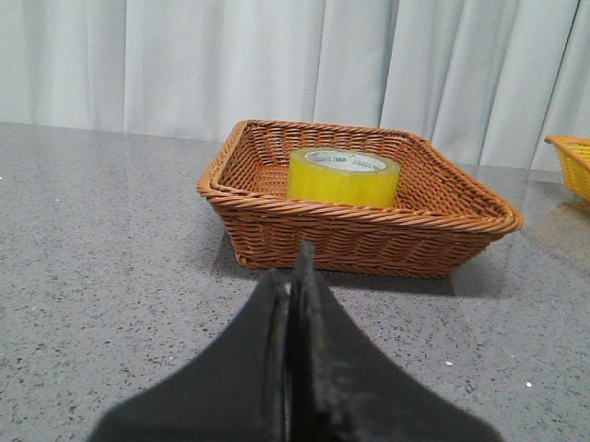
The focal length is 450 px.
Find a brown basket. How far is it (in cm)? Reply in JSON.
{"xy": [445, 218], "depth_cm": 31.0}
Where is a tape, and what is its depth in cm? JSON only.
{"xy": [324, 174], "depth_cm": 40.9}
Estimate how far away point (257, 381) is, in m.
0.06
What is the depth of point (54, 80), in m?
0.74
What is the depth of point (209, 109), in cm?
76.7
